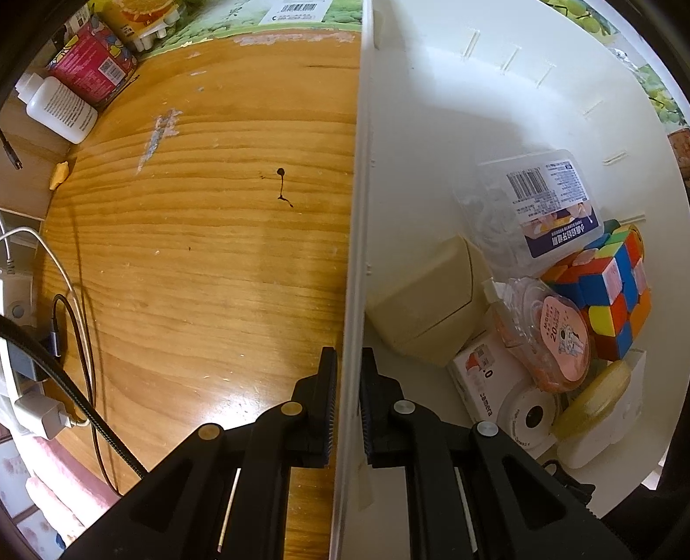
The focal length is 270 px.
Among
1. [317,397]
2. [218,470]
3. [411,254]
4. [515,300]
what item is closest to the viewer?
[218,470]

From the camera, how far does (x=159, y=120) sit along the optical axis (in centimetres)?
18.5

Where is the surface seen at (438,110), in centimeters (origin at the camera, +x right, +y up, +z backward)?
(7.5, 13.6, -17.6)

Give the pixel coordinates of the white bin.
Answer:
(359, 222)

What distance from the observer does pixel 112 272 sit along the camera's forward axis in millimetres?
180

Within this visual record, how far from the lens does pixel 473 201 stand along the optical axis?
16.4 centimetres

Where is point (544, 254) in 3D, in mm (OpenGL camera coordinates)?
(131, 18, -141)

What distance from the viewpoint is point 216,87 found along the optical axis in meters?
0.18

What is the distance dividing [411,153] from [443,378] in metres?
0.16

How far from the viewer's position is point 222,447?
0.06m

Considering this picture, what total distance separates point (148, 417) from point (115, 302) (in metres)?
0.11

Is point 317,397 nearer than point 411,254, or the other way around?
point 317,397

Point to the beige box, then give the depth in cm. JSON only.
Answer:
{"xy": [424, 305], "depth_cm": 14.1}

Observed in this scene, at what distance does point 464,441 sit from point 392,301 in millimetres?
85

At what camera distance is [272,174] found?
7.29 inches

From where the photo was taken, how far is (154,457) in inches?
6.73

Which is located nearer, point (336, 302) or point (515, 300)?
point (515, 300)

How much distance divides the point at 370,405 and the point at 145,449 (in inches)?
10.05

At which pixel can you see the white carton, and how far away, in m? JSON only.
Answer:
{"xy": [484, 376], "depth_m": 0.146}

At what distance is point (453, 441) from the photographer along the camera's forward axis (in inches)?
2.61
